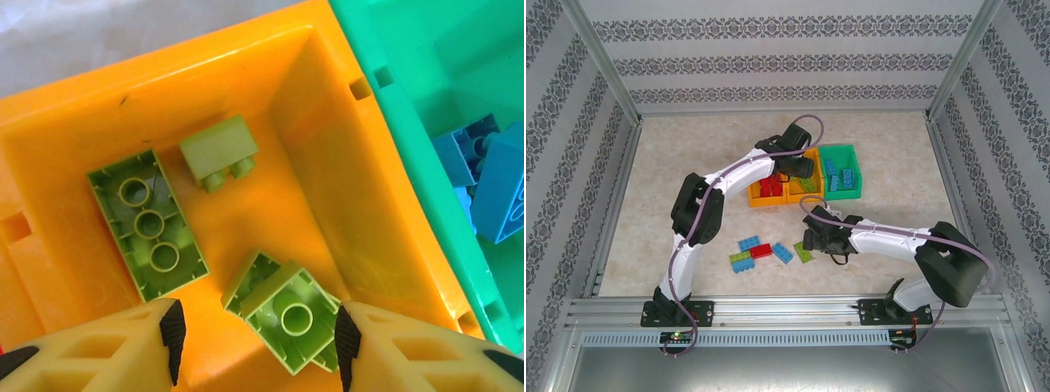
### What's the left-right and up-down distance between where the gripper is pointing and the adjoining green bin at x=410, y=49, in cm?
9 to the right, 7 up

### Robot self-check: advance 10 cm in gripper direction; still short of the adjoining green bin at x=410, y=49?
yes

